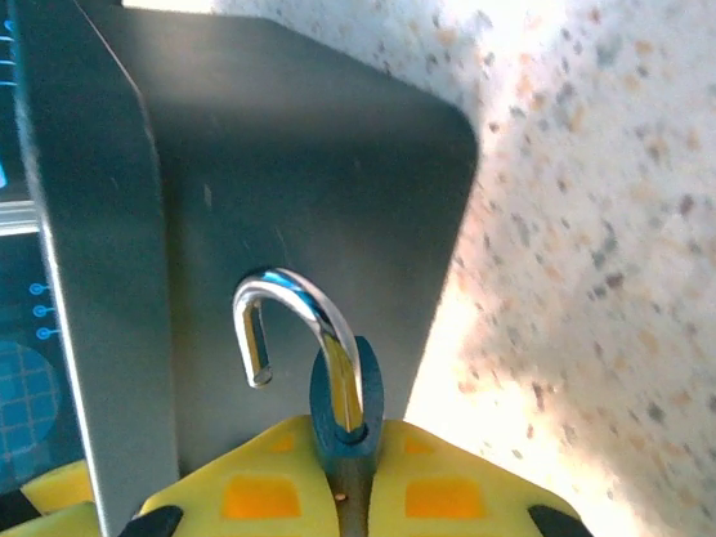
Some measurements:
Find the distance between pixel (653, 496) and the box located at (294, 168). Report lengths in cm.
Around 7.4 centimetres.

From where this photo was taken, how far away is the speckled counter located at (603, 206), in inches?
I'd say 3.0 inches.

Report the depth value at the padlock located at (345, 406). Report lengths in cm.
Its depth is about 7.1 centimetres.

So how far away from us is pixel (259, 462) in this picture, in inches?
Roughly 3.0 inches.

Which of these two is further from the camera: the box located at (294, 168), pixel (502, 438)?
Pixel (502, 438) lies farther out.

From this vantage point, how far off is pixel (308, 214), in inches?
I'd say 3.3 inches.

